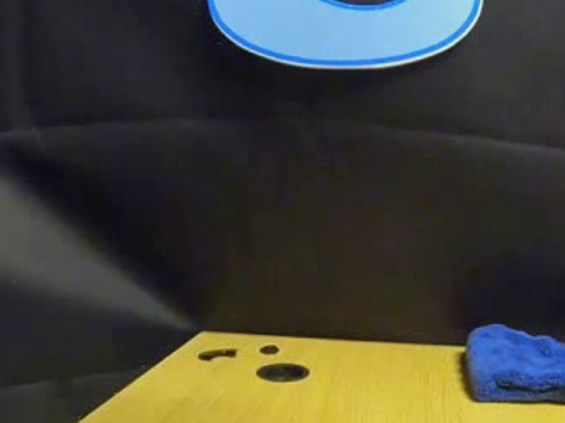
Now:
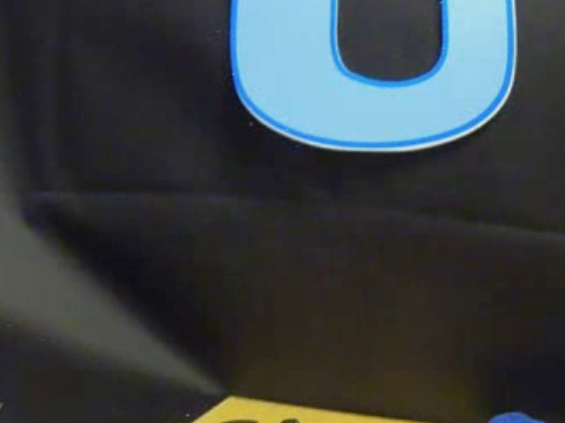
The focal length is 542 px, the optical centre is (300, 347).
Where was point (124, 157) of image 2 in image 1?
[92, 89]
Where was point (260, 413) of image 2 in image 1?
[237, 342]
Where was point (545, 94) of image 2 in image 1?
[512, 20]
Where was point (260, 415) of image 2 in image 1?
[238, 344]
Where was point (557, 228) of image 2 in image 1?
[527, 142]
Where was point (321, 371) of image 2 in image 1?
[298, 295]
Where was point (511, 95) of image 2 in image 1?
[480, 19]
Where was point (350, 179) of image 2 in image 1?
[325, 97]
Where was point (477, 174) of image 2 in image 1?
[450, 89]
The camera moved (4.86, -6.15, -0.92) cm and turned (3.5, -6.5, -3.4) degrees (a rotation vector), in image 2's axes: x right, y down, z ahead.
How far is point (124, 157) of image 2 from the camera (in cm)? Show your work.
Match in image 1: (92, 89)
Lens distortion: too large to triangulate
Depth ≈ 57.9 cm
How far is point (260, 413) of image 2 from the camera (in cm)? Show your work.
Match in image 1: (237, 342)
Lens distortion: too large to triangulate
Depth ≈ 69.6 cm
